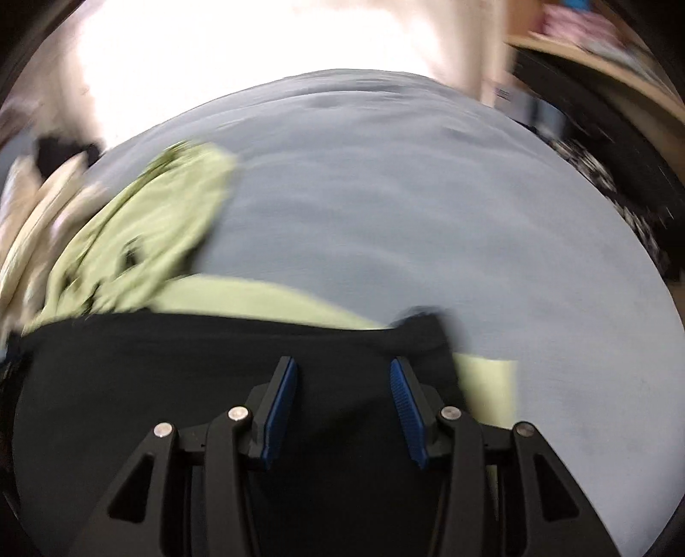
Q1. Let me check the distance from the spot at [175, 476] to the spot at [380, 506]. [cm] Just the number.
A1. 7.1

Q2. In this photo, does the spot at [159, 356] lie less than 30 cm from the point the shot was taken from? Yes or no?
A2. yes

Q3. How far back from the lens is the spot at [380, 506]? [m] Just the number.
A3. 0.072

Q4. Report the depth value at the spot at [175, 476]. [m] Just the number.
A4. 0.046

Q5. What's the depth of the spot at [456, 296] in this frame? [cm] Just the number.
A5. 13.3

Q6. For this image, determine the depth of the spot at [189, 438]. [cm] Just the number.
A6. 6.1

